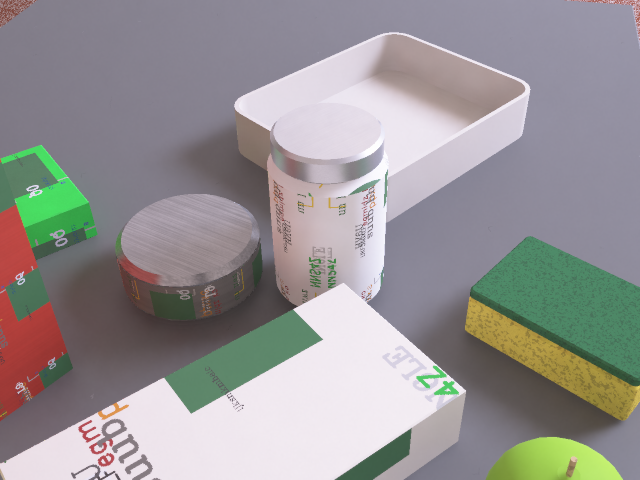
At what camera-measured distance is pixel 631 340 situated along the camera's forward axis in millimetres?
374

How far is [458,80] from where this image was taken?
620 mm

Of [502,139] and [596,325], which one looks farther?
[502,139]

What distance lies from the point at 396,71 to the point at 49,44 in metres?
0.34

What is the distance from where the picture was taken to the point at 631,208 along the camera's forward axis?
1.675 ft

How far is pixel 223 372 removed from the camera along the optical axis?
1.164 feet

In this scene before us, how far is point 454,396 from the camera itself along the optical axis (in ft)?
1.12

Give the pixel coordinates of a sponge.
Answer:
(563, 323)

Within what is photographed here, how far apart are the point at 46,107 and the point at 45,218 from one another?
0.20m

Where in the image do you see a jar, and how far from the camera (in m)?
[328,201], 0.380 m

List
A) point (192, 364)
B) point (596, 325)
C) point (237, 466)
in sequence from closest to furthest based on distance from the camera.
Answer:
point (237, 466) → point (192, 364) → point (596, 325)

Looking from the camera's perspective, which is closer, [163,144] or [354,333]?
[354,333]

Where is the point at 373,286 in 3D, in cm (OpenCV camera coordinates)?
(3.1, 2.7, 43.4)

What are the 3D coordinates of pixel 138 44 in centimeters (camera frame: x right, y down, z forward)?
(-17.4, -18.8, 72.3)

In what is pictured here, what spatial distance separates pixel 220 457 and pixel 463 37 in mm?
525

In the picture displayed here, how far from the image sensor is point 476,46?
70.5 centimetres

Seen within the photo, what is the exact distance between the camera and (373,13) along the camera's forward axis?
0.77 metres

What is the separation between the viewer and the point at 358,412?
13.21 inches

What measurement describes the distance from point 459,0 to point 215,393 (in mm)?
582
